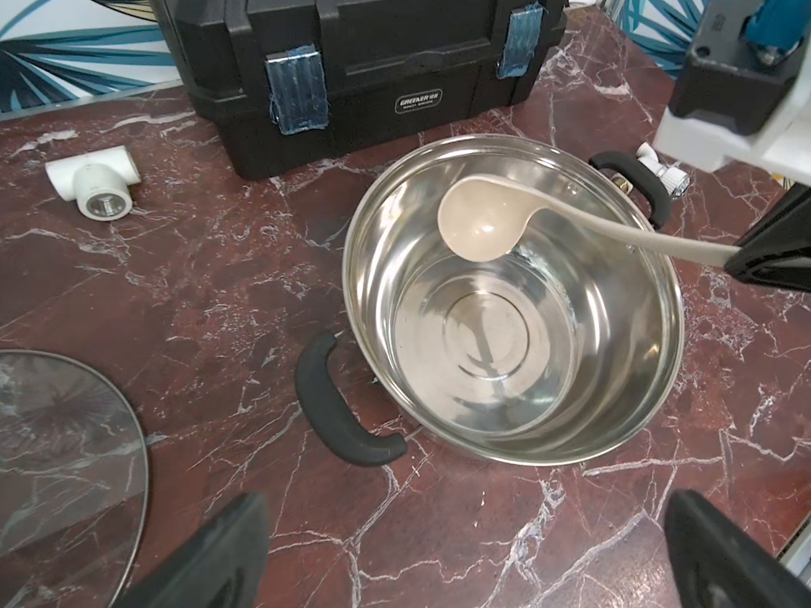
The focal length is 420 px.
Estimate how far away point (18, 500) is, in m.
0.29
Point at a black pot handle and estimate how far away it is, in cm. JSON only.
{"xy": [369, 451], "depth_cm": 22.6}
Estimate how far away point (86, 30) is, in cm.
43.5
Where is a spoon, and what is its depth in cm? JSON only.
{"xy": [489, 205], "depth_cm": 37.0}
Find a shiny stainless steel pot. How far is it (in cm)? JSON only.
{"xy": [522, 350], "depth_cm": 41.1}
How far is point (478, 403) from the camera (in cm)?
37.7
